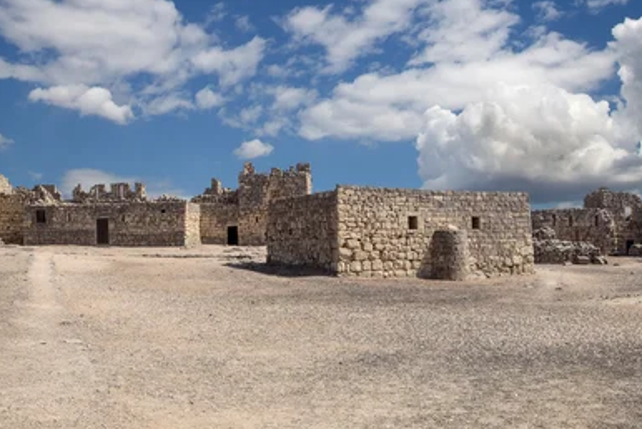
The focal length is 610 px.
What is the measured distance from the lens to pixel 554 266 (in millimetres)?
25465

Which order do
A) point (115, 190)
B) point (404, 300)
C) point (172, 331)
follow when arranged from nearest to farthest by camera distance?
point (172, 331) < point (404, 300) < point (115, 190)

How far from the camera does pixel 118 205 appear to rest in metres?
31.8

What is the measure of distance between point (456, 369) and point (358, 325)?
3359 millimetres

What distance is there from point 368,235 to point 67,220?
2093 cm

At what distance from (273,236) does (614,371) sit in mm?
14587

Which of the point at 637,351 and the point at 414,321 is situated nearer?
the point at 637,351

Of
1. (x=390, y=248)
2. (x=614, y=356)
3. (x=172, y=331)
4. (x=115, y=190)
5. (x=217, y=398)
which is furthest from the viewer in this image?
(x=115, y=190)

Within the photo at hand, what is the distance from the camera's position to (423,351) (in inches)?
315

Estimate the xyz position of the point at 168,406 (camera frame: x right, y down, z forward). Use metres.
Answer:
(-1.37, 1.74, 5.52)

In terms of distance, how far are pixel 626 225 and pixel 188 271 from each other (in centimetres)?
3161

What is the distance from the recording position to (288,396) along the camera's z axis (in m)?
5.93

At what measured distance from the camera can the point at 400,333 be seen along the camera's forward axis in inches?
369

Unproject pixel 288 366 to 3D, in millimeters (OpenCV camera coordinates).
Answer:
(-381, 1806, 7203)

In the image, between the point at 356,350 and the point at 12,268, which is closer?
the point at 356,350

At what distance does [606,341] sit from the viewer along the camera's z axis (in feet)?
27.7

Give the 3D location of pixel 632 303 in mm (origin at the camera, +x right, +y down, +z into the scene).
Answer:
(6627, 1895, 12652)

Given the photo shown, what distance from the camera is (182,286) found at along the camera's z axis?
47.9 feet

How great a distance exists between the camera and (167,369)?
6.91 metres

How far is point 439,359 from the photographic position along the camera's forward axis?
7.45 meters

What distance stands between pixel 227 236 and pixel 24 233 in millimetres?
10860

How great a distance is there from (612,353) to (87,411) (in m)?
6.19

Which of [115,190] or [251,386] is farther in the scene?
[115,190]
